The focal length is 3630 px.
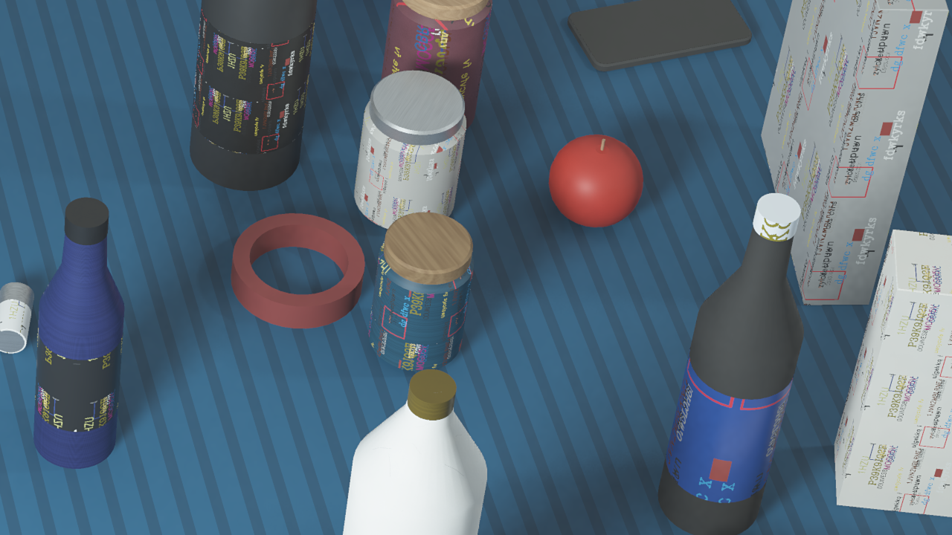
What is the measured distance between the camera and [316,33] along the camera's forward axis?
300.2 cm

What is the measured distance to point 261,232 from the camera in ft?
9.165

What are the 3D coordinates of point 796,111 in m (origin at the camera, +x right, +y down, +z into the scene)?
(0.253, -0.124, 2.861)

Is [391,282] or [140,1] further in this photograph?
[140,1]

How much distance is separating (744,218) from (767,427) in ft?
1.166

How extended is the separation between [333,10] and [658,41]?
0.273 metres

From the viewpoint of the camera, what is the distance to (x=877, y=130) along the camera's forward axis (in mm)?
2712

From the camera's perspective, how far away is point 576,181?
9.285 ft

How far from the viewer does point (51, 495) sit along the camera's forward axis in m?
2.612

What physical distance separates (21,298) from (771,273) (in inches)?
23.07

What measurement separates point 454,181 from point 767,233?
42.2cm

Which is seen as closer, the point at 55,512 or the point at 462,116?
the point at 55,512

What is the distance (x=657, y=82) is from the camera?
118.38 inches

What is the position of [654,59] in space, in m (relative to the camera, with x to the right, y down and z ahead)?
(0.149, -0.174, 3.020)

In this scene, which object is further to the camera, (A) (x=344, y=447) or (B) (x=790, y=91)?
(B) (x=790, y=91)

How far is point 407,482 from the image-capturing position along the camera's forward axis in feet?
7.611

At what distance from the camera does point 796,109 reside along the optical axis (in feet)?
9.379
